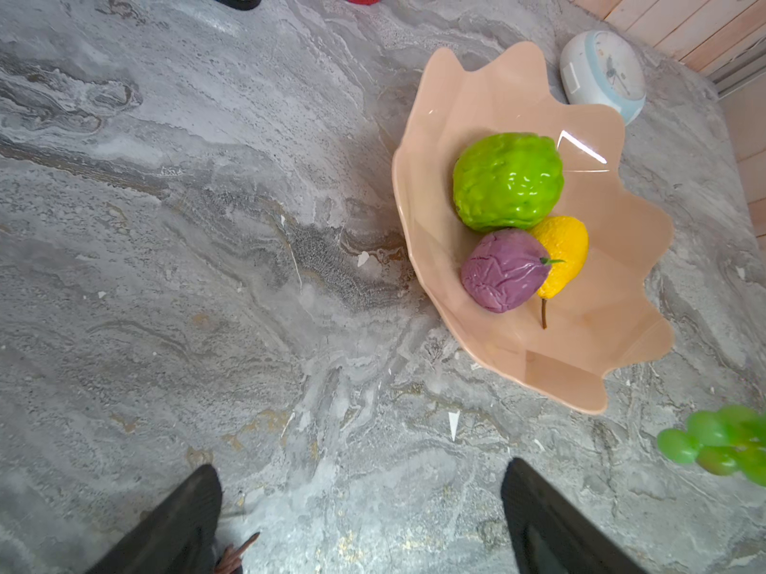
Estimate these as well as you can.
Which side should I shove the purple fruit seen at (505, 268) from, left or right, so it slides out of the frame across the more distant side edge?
right
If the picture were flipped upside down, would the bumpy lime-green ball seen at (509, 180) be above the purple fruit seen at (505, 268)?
no
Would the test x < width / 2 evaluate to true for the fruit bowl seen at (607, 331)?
no
